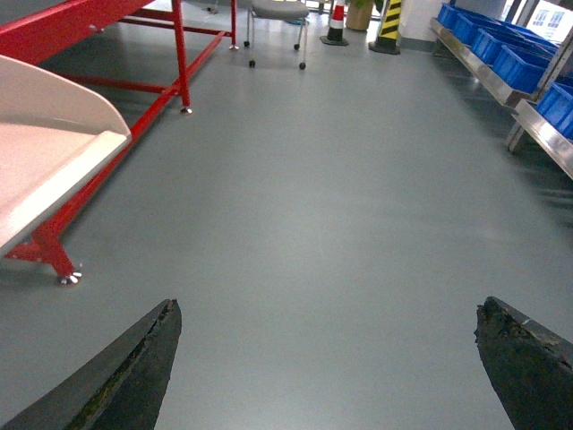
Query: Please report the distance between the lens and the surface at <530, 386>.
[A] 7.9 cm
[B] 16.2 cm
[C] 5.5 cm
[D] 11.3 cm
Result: A
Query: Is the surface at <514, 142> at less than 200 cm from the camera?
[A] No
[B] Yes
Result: A
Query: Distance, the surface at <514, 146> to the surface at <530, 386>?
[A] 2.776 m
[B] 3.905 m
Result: A
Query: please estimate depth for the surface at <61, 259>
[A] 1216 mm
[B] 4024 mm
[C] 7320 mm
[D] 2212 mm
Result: A
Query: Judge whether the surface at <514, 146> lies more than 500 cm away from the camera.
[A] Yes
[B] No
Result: B
